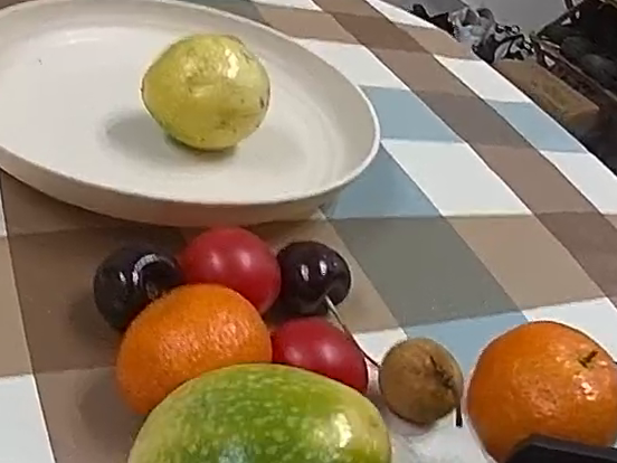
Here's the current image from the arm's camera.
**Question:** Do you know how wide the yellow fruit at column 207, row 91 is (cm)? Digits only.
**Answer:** 4.8

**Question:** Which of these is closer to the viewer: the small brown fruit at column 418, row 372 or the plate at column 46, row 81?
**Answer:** small brown fruit

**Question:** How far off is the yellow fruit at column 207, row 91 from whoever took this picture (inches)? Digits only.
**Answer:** 10.3

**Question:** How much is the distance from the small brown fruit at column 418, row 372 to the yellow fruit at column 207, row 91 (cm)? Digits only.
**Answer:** 13.9

